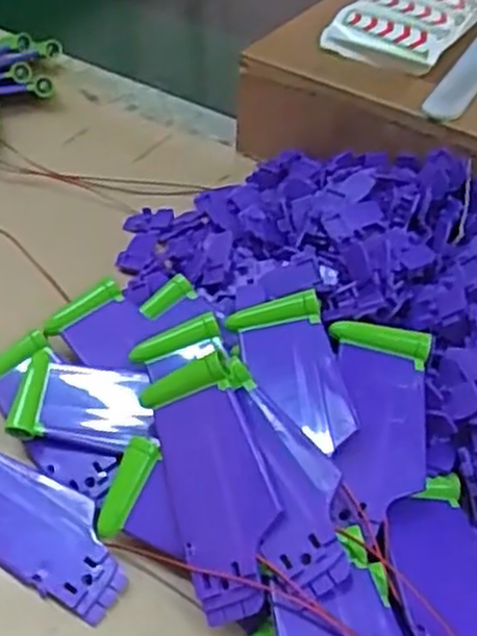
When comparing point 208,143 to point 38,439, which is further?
point 208,143

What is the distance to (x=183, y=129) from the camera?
0.507 m

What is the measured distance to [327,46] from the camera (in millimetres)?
445

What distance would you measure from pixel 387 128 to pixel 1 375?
0.753ft

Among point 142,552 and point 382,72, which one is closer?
point 142,552

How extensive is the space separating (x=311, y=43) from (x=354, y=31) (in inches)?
0.97

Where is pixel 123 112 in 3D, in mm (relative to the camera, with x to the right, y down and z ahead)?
(-74, -130, 516)

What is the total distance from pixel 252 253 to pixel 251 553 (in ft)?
0.514

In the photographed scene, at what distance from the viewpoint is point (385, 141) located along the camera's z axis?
42.7cm

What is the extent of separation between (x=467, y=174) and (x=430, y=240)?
0.043 meters

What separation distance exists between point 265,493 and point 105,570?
0.215ft

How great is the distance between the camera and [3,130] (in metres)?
0.478

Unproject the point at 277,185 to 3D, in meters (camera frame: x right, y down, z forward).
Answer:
(0.020, -0.067, 0.417)

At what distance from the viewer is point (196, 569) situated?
0.265m

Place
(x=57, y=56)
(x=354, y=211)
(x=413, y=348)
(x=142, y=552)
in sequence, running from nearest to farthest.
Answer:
1. (x=142, y=552)
2. (x=413, y=348)
3. (x=354, y=211)
4. (x=57, y=56)

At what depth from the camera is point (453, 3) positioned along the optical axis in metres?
0.455

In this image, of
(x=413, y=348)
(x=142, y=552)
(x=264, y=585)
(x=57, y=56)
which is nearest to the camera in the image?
(x=264, y=585)

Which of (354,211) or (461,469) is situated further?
(354,211)

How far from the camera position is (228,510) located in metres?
0.270

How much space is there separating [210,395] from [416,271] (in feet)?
0.378

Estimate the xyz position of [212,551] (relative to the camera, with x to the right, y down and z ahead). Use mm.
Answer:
(-9, 78, 267)

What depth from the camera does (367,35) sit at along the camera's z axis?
0.434m

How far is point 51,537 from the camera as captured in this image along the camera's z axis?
287 millimetres
